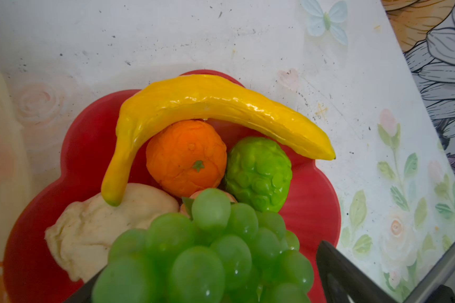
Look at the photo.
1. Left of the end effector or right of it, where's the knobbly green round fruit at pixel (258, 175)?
right
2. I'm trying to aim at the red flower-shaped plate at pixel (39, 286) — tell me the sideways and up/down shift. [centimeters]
11.8 centimeters left and 3.2 centimeters down
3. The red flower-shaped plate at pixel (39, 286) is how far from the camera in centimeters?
about 11.0 centimeters
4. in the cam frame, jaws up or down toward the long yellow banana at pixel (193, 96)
up
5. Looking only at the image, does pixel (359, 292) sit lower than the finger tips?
yes
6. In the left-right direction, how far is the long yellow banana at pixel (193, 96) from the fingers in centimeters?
2.6 centimeters left
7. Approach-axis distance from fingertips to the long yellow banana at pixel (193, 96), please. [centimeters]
about 7.3 centimeters
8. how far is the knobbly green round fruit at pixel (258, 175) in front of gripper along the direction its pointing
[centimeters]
about 5.9 centimeters
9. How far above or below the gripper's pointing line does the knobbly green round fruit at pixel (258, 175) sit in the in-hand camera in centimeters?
0.7 centimeters up
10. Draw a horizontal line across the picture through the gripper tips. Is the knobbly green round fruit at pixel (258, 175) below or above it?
above
